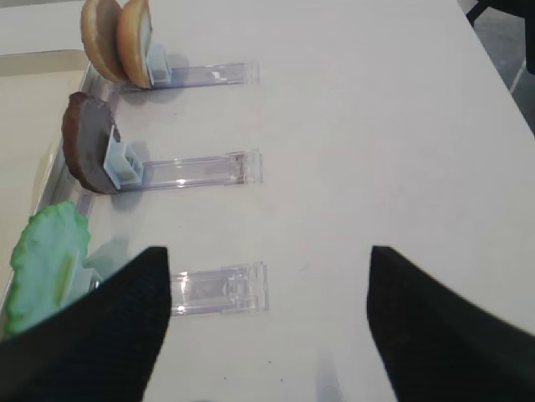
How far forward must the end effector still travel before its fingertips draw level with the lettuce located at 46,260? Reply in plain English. Something like 13.9 centimeters.
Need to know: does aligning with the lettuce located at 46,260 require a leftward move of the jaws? yes
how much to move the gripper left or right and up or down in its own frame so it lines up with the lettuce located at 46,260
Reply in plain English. It's 15.1 centimeters to the left and 8.1 centimeters down in the gripper's frame.
